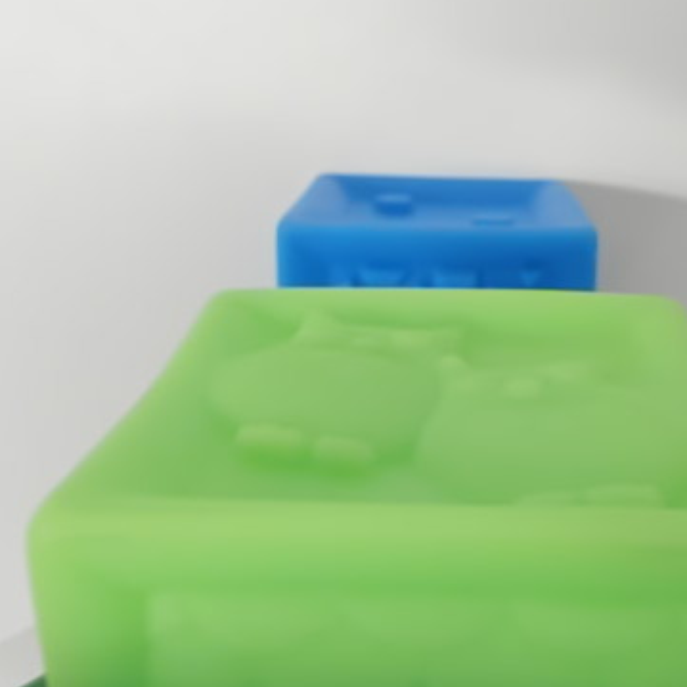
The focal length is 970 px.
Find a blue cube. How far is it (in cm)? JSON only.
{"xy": [358, 230], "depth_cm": 15.8}
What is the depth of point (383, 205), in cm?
18.3
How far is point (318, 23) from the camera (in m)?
0.197
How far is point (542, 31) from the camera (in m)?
0.197
